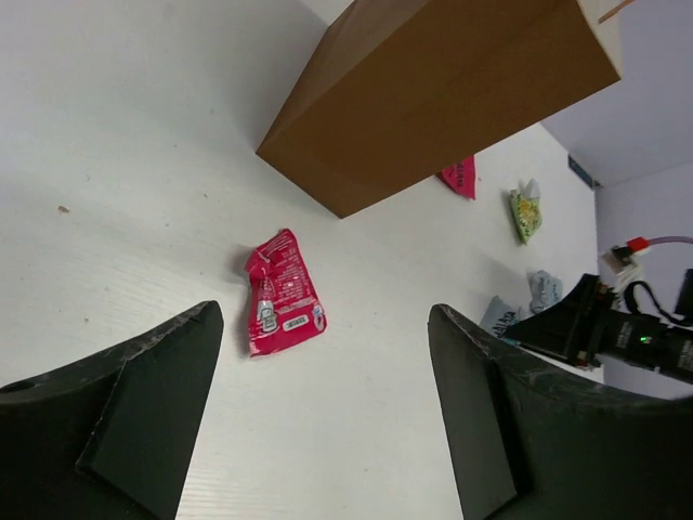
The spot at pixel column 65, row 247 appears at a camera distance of 29.3 cm.
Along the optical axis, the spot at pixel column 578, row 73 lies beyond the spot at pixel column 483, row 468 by 15.1 cm.
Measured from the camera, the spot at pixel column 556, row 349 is 48.1 cm away.
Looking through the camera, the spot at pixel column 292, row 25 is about 46.1 cm away.
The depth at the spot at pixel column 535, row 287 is 65.9 cm.
